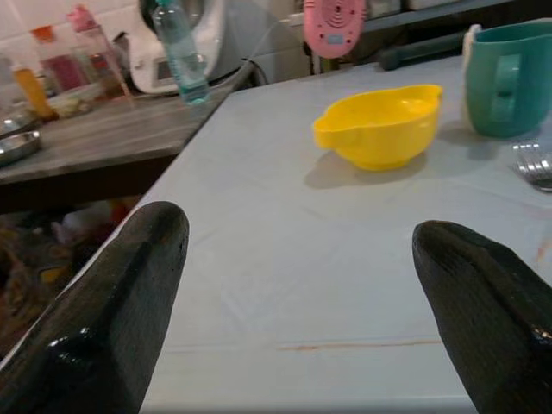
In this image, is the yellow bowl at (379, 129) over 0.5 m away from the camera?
No
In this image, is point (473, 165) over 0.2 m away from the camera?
Yes
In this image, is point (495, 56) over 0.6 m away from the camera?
No
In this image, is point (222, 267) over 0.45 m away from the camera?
No
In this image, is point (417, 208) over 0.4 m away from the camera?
No
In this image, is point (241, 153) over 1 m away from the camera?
No
